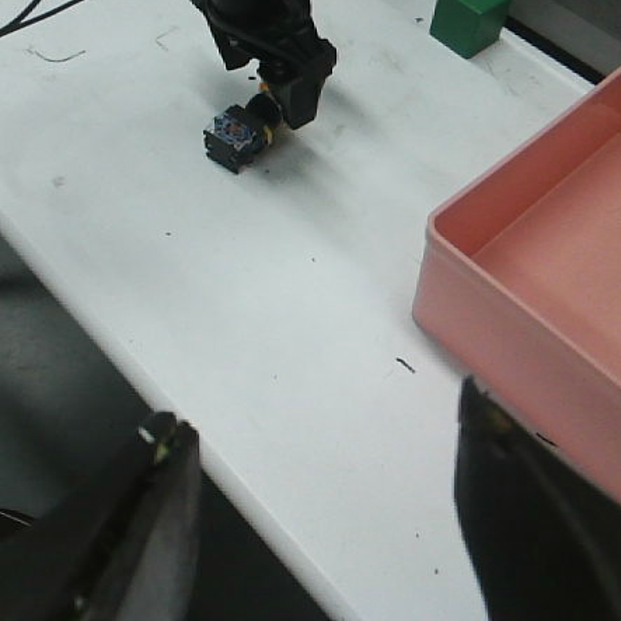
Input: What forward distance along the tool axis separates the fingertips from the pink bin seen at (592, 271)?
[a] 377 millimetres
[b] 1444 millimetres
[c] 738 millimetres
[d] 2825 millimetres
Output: a
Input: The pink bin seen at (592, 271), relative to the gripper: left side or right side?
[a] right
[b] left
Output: a
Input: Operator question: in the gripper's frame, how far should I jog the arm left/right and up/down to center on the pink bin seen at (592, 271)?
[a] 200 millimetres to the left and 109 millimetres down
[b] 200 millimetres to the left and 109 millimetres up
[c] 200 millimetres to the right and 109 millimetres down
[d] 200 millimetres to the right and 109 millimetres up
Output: c
